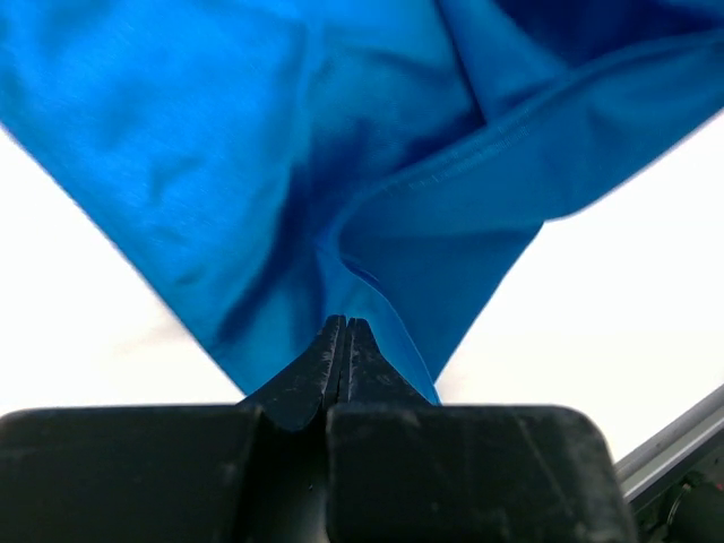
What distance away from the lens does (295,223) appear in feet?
0.67

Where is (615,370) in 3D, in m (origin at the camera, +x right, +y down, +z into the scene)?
(0.185, 0.068, 0.324)

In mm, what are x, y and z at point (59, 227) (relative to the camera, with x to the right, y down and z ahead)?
(-117, -19, 168)

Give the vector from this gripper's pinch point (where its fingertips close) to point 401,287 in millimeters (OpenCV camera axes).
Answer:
(25, -11, 84)

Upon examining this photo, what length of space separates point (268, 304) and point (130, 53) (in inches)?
4.50

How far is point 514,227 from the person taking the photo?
248mm

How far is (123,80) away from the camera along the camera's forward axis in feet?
0.55

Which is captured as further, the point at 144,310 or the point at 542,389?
the point at 542,389

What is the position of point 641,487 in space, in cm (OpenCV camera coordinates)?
(23.5, 17.7, 37.1)

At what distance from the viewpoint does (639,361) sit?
13.15 inches

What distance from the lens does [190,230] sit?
0.611ft

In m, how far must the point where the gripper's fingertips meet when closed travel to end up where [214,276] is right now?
0.08

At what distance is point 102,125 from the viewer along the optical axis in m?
0.17

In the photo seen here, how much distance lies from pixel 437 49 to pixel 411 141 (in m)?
0.05

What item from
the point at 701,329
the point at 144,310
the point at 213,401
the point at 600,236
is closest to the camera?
the point at 144,310

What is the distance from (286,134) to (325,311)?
84mm

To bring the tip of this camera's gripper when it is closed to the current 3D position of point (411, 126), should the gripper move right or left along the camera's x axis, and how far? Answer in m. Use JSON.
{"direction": "right", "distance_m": 0.028}

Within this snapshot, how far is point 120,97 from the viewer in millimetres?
168

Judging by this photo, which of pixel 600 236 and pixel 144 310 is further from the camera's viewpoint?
pixel 600 236

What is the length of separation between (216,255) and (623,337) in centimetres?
28.9

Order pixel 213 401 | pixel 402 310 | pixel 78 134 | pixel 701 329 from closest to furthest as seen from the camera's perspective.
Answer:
pixel 78 134 → pixel 213 401 → pixel 402 310 → pixel 701 329

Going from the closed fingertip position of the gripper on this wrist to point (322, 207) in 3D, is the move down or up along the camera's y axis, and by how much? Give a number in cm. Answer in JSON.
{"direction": "up", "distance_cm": 4.9}

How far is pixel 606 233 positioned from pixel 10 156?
0.32 m

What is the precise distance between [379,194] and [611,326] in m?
0.21

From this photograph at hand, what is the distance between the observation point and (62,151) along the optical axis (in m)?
0.16

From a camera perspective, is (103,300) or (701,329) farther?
(701,329)

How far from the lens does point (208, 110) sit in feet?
0.59
